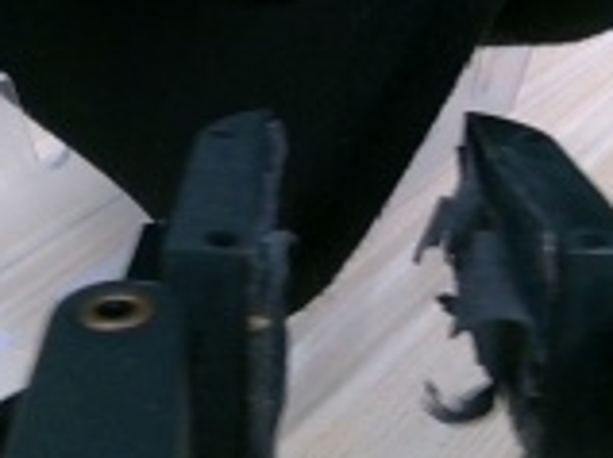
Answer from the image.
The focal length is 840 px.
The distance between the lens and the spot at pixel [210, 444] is 8 centimeters.
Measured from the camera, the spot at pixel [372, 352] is 24 centimeters away.
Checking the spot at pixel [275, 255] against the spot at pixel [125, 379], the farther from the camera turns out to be the spot at pixel [275, 255].
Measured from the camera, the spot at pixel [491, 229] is 10 centimeters away.
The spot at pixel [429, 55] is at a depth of 12 centimeters.
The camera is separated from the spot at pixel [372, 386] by 24 centimeters.
